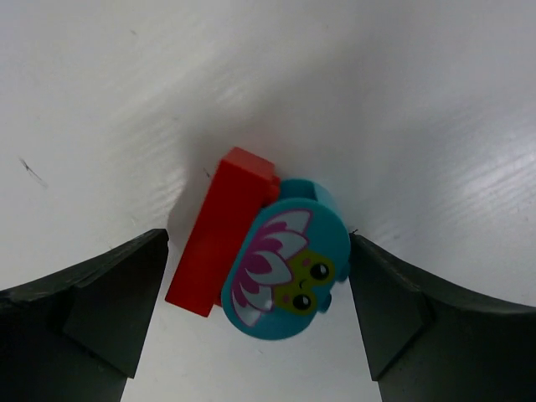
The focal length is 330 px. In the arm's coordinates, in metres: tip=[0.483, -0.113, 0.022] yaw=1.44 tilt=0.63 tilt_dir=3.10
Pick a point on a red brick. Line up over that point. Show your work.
Red brick: pixel (222, 230)
Where the gripper would land: (254, 240)
Error right in the picture ≈ -0.010 m
Error up in the picture ≈ 0.013 m
Picture right, in the arm's axes = (cos(yaw), sin(yaw)) = (cos(1.44), sin(1.44)) = (0.130, 0.991)
Picture up, in the arm's axes = (-sin(yaw), cos(yaw)) = (-0.991, 0.130)
Move = error right × picture right + error up × picture up = -0.010 × (0.130, 0.991) + 0.013 × (-0.991, 0.130) = (-0.014, -0.008) m
New position = tip + move = (0.483, -0.113) + (-0.014, -0.008) = (0.469, -0.121) m
Length of the move = √((-0.014)² + (-0.008)²) = 0.016 m
Lined up before the move (within 0.02 m)? 0.016 < 0.02, so yes
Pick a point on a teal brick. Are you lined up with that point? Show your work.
Teal brick: pixel (289, 260)
Where the gripper would land: (254, 240)
Error right in the picture ≈ 0.016 m
Error up in the picture ≈ 0.002 m
Picture right, in the arm's axes = (cos(yaw), sin(yaw)) = (cos(1.44), sin(1.44)) = (0.130, 0.991)
Picture up, in the arm's axes = (-sin(yaw), cos(yaw)) = (-0.991, 0.130)
Move = error right × picture right + error up × picture up = 0.016 × (0.130, 0.991) + 0.002 × (-0.991, 0.130) = (0.000, 0.016) m
New position = tip + move = (0.483, -0.113) + (0.000, 0.016) = (0.483, -0.097) m
Length of the move = √(0.000² + 0.016²) = 0.016 m
Lined up (within 0.02 m)? 0.016 < 0.02, so yes
